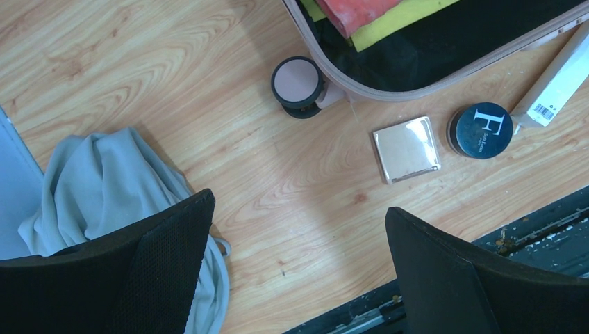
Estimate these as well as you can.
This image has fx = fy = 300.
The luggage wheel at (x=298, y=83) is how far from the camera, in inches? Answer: 12.1 inches
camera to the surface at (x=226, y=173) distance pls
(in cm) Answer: 37.8 centimetres
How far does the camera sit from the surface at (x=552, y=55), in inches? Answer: 13.6 inches
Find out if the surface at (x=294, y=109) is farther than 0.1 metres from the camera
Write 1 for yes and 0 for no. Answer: 1
